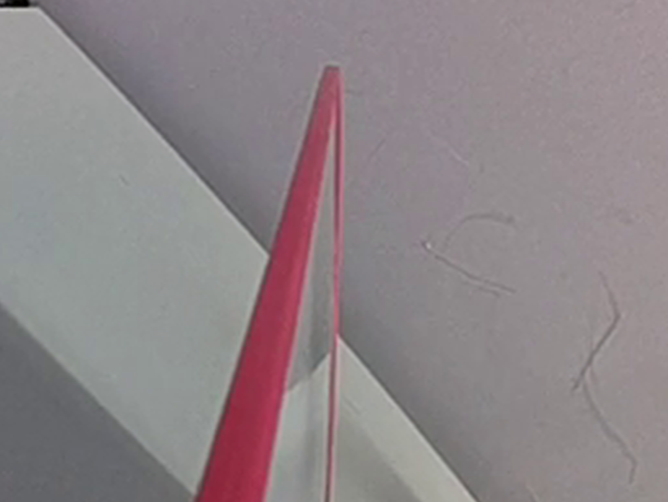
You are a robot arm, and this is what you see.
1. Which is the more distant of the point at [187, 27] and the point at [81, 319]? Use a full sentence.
When the point at [187, 27] and the point at [81, 319] are compared by camera distance, the farther is the point at [187, 27].
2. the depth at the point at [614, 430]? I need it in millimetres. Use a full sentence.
The z-distance from the camera to the point at [614, 430] is 848 mm.
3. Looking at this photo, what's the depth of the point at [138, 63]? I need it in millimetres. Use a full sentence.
From the viewpoint of this photo, the point at [138, 63] is 824 mm away.
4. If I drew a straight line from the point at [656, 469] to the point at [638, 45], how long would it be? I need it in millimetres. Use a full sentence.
The 3D distance between the point at [656, 469] and the point at [638, 45] comes to 413 mm.
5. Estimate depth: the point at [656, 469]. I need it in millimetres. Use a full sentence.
Seen from the camera, the point at [656, 469] lies at a depth of 852 mm.
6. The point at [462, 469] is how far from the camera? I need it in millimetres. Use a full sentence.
The point at [462, 469] has a depth from the camera of 874 mm.
